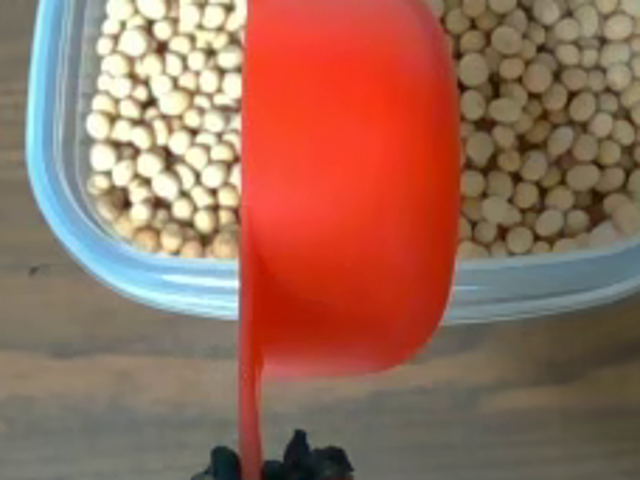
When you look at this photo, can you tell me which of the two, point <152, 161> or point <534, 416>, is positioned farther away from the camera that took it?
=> point <534, 416>
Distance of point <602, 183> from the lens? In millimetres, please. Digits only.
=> 218
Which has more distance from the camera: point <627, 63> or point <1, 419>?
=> point <1, 419>
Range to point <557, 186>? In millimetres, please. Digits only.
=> 219
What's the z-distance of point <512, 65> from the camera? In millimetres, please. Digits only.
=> 225
